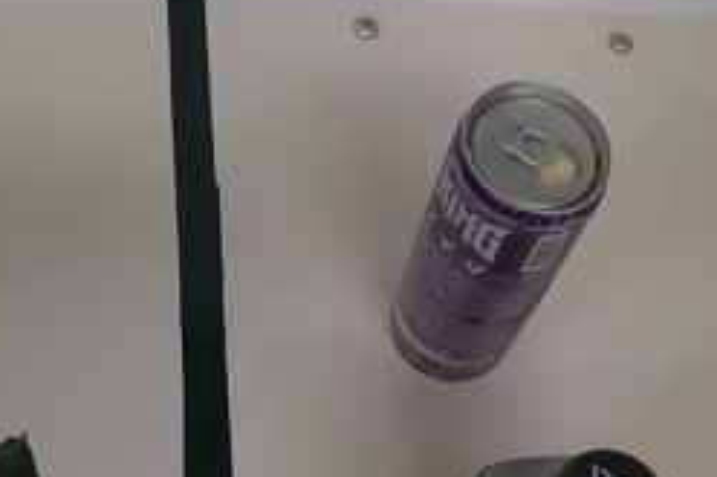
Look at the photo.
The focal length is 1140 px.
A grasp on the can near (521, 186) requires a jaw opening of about 0.054m.
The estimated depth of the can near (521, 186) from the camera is 0.394m.
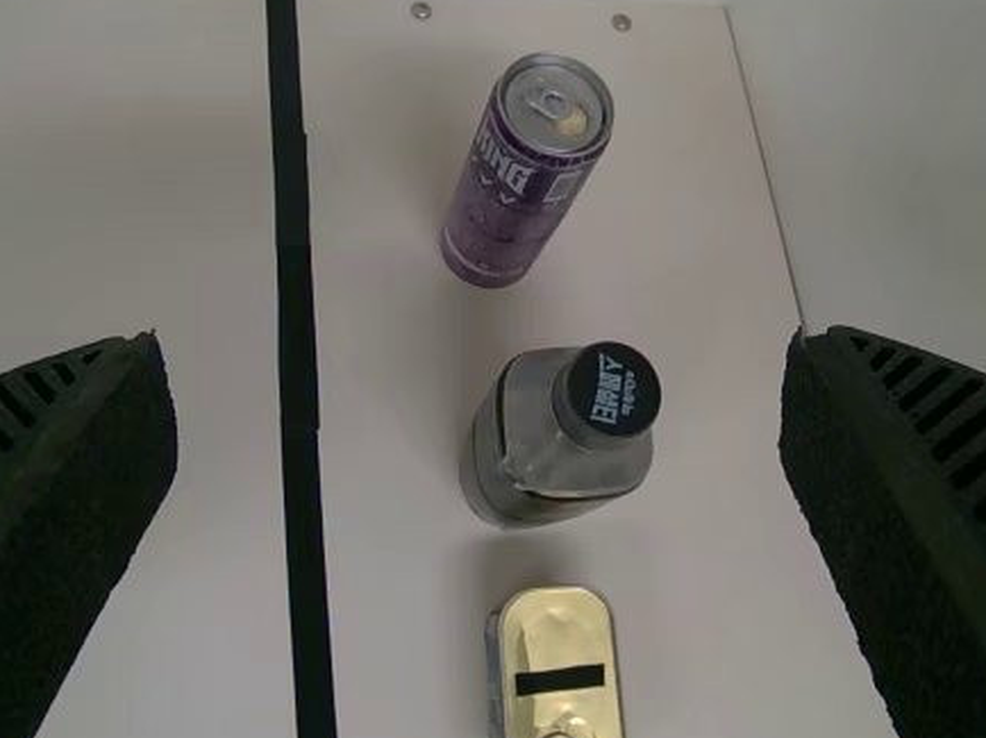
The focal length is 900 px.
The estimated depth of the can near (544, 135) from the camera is 0.394m.
